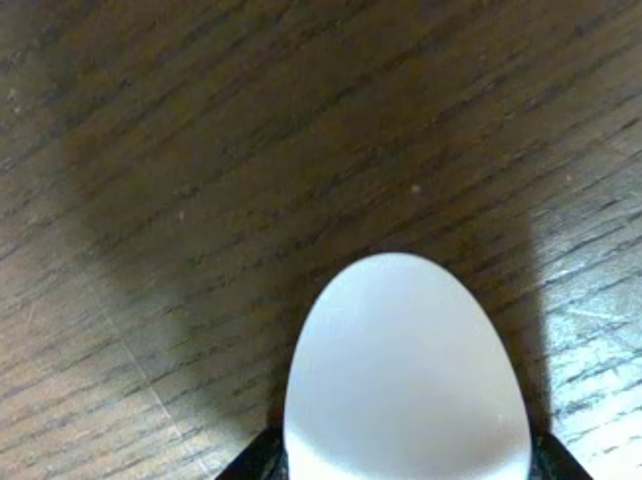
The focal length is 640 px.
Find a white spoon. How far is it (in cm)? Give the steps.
Pixel: (405, 417)
Edges: (285, 429), (528, 429)
Apparent size = 528 - 285 = 243 px
Real size: about 3.4 cm
Depth = focal length * real size / apparent size = 640 * 3.4 / 243 = 9.0 cm
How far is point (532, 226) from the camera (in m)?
0.078
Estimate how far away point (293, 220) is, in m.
0.078
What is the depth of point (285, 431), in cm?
9.1
